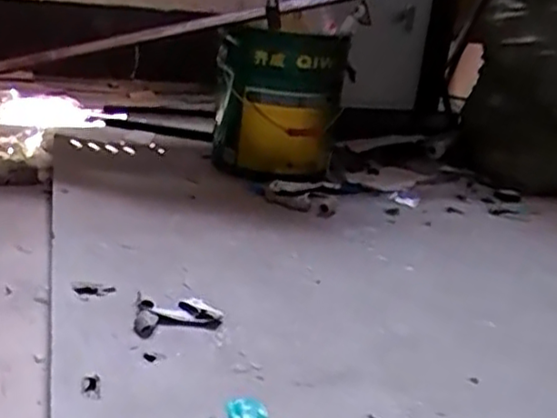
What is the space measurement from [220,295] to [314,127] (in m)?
0.67

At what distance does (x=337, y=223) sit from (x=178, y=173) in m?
0.43

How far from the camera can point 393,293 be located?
108.3 cm

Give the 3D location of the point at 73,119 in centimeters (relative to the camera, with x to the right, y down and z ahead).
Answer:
(-56.8, -24.8, 189.8)

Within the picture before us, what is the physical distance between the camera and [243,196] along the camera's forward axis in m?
1.50

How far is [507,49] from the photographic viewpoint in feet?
5.42

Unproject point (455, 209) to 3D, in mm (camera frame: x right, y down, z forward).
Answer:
(383, 1, 1529)

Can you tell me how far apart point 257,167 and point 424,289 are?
2.067ft

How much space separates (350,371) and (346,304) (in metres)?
0.19

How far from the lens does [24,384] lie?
724 mm

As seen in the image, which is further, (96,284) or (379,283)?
(379,283)

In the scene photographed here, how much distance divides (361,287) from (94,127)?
1.07m

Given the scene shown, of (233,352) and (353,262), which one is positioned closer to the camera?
(233,352)

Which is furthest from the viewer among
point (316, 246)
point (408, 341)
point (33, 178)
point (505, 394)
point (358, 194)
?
point (358, 194)

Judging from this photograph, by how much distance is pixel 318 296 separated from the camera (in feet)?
3.44

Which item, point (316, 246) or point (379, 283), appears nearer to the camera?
point (379, 283)

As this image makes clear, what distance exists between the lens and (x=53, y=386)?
2.349 ft

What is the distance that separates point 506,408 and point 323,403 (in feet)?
0.68

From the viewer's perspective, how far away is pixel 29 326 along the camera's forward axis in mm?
846

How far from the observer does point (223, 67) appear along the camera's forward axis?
1.51 m

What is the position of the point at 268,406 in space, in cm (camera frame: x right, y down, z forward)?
(-1.1, 21.2, 74.5)

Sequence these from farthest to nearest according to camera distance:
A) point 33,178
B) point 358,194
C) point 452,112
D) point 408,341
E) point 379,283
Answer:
point 452,112
point 358,194
point 33,178
point 379,283
point 408,341

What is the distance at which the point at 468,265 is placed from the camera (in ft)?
4.11
